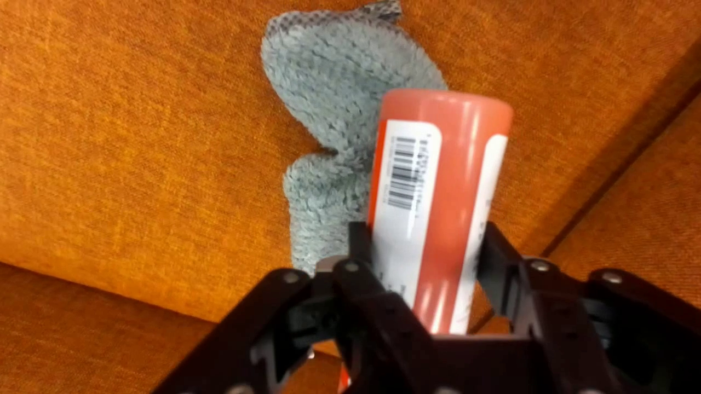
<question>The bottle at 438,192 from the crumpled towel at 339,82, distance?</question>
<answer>0.090 m</answer>
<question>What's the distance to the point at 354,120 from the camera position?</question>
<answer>0.207 m</answer>
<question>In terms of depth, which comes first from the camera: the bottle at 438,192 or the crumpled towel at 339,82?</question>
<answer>The bottle</answer>
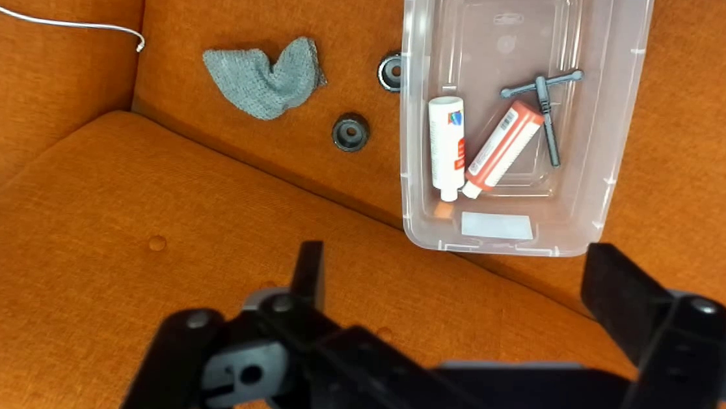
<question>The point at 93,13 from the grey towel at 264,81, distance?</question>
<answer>0.269 m</answer>
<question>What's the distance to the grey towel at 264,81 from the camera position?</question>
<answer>0.721 m</answer>
